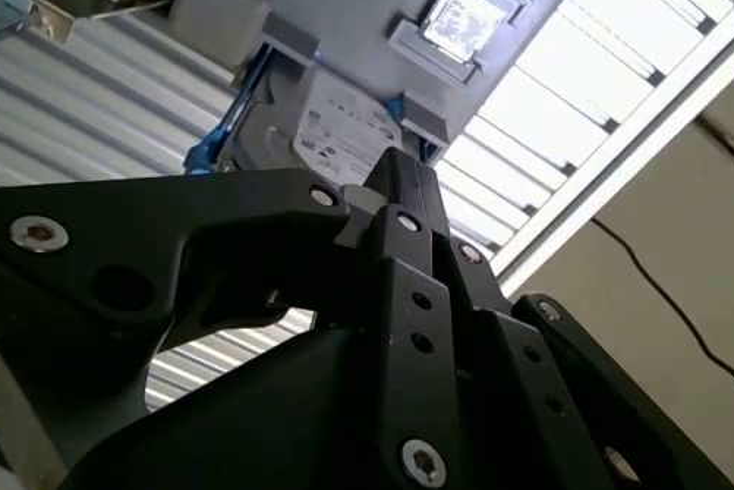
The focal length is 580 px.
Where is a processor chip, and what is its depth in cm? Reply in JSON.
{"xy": [462, 22], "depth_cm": 32.8}
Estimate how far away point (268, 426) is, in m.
0.066
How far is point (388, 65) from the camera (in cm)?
35.3
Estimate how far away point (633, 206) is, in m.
1.346
